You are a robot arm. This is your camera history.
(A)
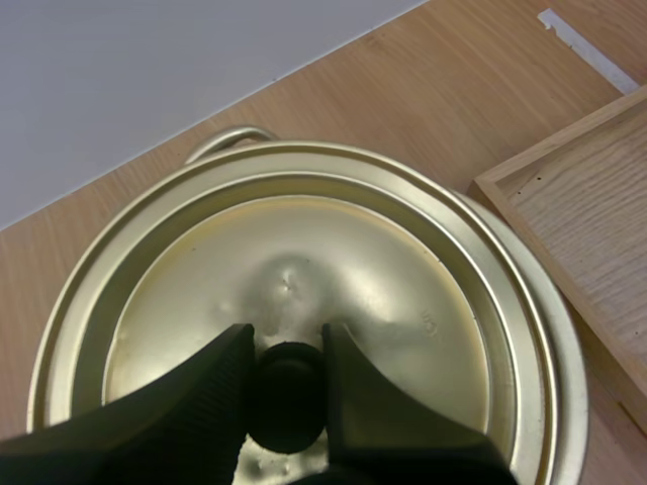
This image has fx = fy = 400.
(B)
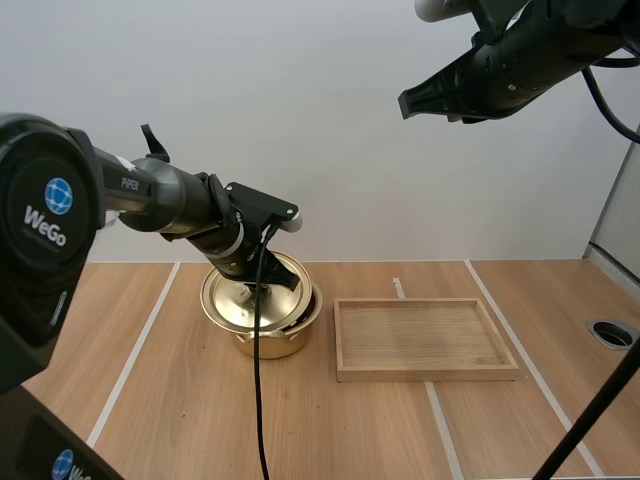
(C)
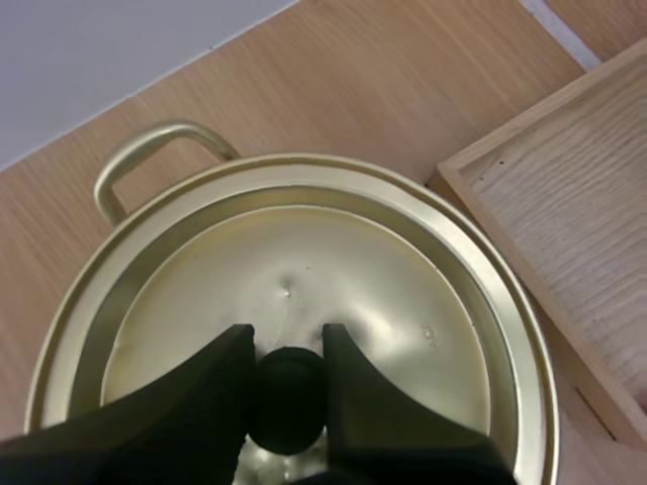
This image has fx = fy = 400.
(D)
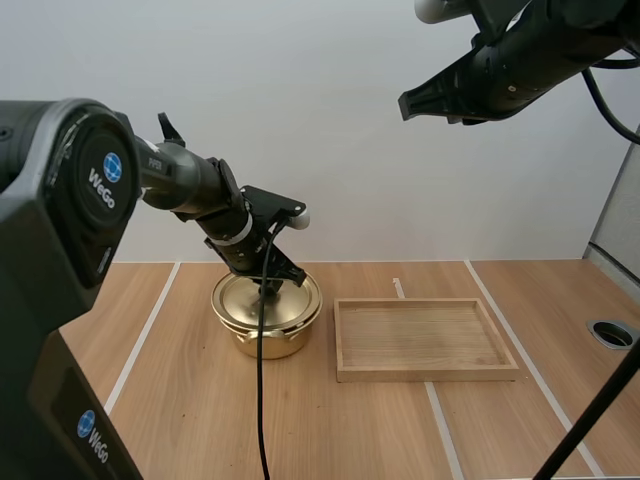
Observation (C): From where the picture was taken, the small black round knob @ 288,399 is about 0.106m away.
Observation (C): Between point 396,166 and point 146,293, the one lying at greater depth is point 396,166.
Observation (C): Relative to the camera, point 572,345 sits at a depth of 0.179m.
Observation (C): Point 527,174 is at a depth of 0.214m.
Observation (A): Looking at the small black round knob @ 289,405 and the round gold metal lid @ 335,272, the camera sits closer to the small black round knob.
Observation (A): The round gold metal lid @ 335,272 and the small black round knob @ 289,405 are 0.049m apart.
